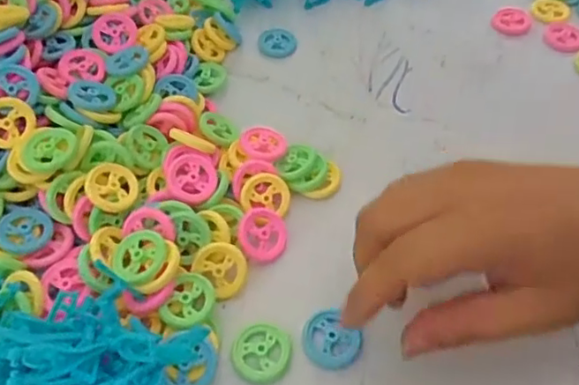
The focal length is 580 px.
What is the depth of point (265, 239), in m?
0.326
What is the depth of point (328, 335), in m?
0.293
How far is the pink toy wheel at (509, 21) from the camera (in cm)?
47.1
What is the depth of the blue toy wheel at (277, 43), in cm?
45.5
